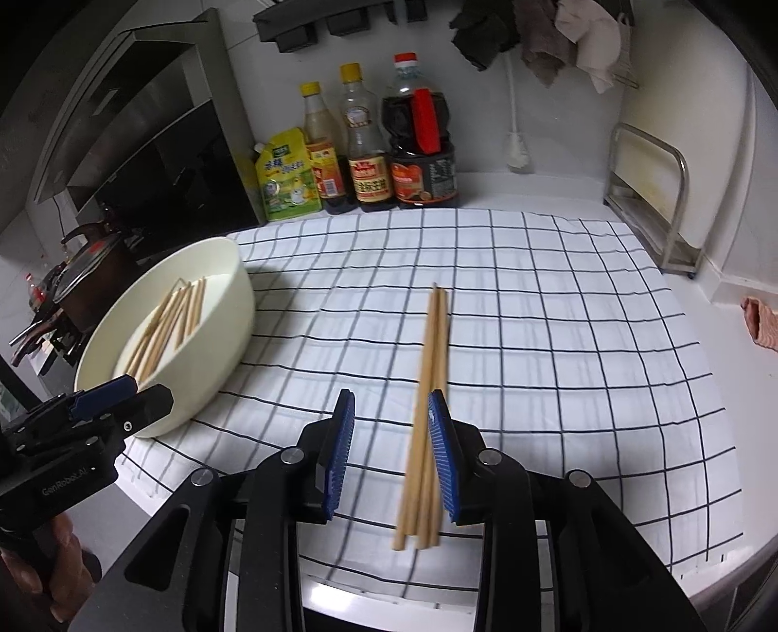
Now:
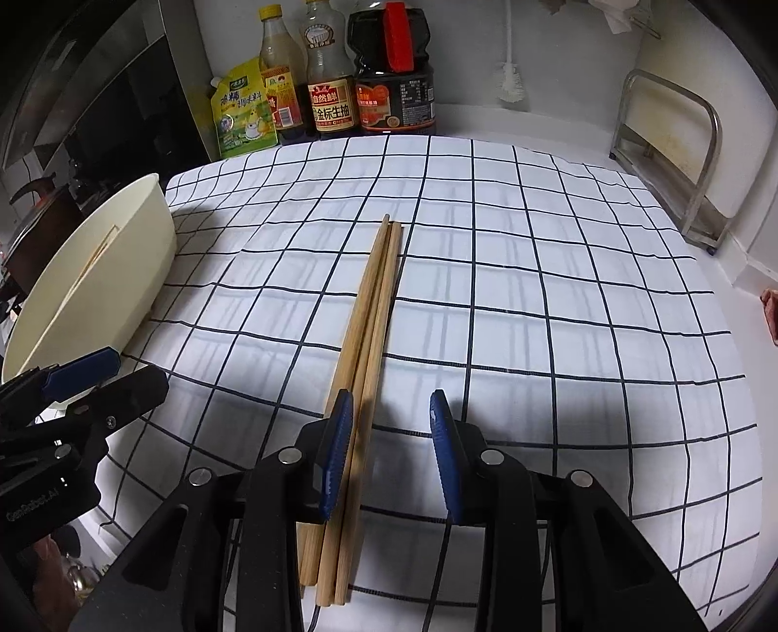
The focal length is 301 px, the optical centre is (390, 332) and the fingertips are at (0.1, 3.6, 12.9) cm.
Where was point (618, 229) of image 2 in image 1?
[606, 276]
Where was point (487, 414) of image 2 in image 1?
[516, 434]
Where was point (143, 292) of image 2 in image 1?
[240, 341]
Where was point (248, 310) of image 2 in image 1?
[339, 357]
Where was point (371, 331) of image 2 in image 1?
[438, 370]
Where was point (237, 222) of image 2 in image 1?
[308, 284]
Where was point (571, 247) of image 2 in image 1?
[569, 296]
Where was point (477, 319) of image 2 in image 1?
[505, 358]
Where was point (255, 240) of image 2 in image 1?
[330, 301]
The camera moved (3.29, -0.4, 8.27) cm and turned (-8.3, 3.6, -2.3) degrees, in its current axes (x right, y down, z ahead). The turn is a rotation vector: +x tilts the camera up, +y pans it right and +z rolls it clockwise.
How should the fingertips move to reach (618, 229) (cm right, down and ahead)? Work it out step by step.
Match in image 1: (606, 276)
Lens distortion: too large to triangulate
Estimated depth ≈ 19.9 cm
Right of the camera ≈ 20.4 cm
Down from the camera ≈ -9.2 cm
From the fingertips = (right, down, depth) - fingertips = (20.4, -9.2, 19.9) - (0.1, 3.6, 12.9) = (20.3, -12.8, 7.0) cm
Is that point where the fingertips would close? no
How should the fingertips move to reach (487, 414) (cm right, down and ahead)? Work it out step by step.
Match in image 1: (516, 434)
Lens distortion: too large to triangulate
Estimated depth ≈ 13.5 cm
Right of the camera ≈ 4.6 cm
Down from the camera ≈ 4.0 cm
From the fingertips = (right, down, depth) - fingertips = (4.6, 4.0, 13.5) - (0.1, 3.6, 12.9) = (4.5, 0.4, 0.6) cm
Is that point where the fingertips would close? maybe
